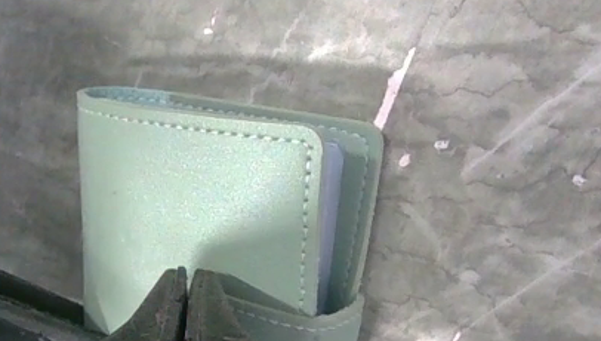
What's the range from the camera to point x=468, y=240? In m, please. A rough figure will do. About 0.16m.
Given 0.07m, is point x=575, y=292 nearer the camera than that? Nope.
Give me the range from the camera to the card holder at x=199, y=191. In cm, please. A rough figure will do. About 14cm.
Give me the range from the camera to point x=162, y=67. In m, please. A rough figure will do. About 0.17m.
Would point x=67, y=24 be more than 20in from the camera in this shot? Nope.
